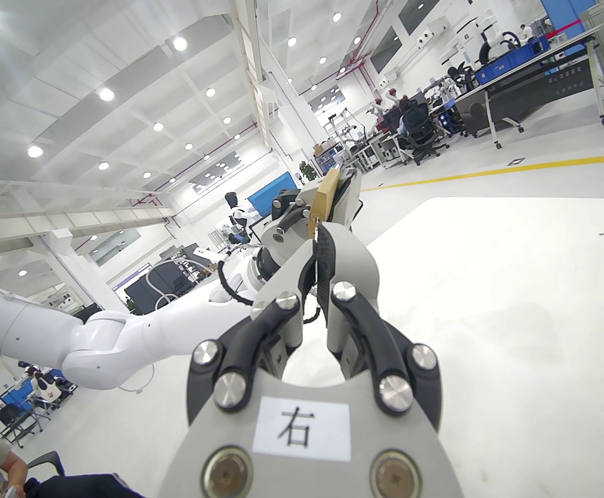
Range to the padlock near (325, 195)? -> 0.149 meters
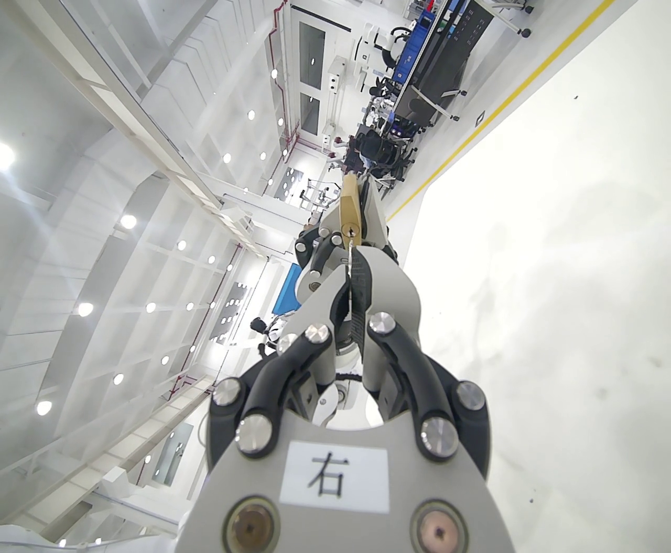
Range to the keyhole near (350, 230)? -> 0.156 meters
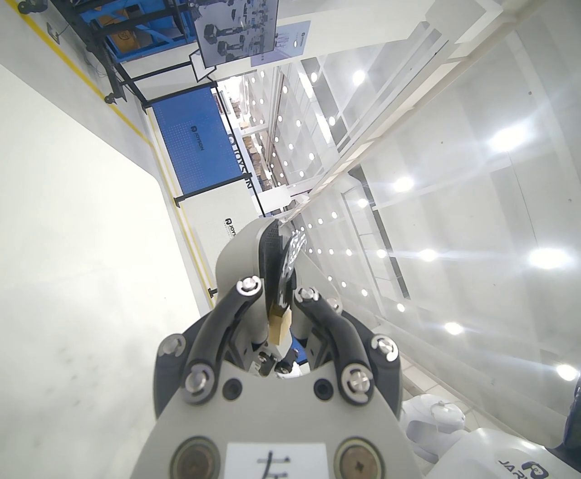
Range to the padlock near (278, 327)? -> 0.119 meters
